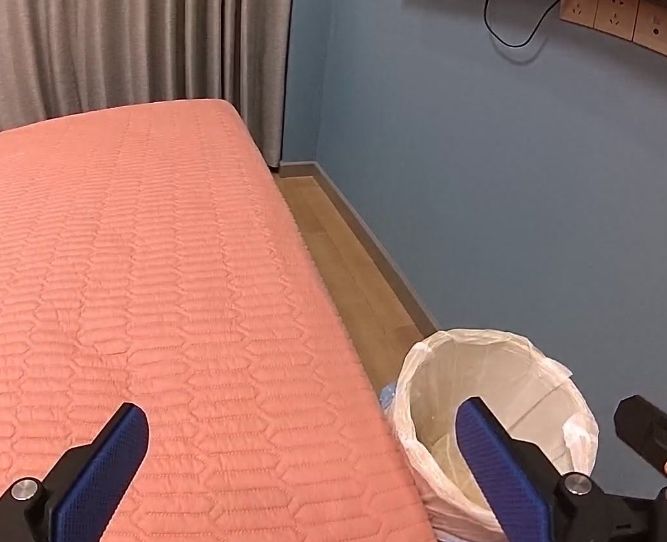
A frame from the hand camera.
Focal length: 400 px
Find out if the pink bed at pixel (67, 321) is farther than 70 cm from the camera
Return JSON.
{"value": false}
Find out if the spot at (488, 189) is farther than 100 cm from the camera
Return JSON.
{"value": false}
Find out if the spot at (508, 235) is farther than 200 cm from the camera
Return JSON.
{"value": false}
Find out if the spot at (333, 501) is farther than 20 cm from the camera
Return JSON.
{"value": true}
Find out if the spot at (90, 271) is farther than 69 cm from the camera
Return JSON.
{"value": false}
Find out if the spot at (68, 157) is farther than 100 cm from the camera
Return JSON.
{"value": false}
